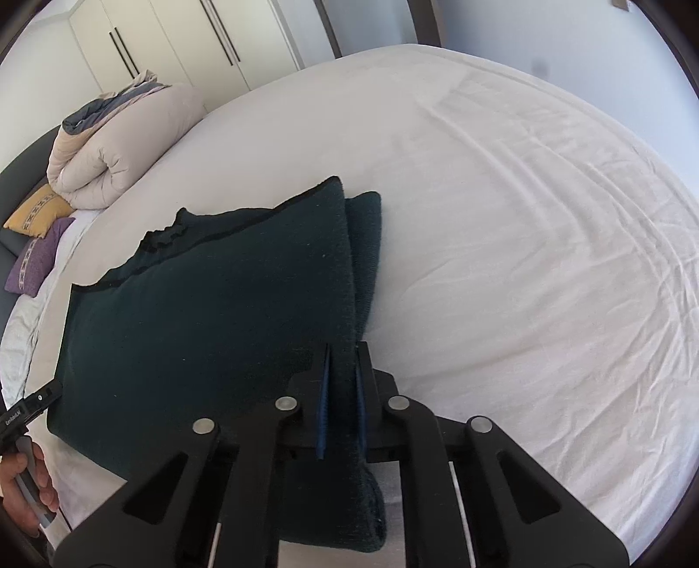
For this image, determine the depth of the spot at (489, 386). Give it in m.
~0.119 m
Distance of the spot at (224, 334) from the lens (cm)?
~17.9 cm
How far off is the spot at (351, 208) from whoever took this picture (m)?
~0.228 m
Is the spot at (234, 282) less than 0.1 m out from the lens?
No
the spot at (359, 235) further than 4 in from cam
Yes
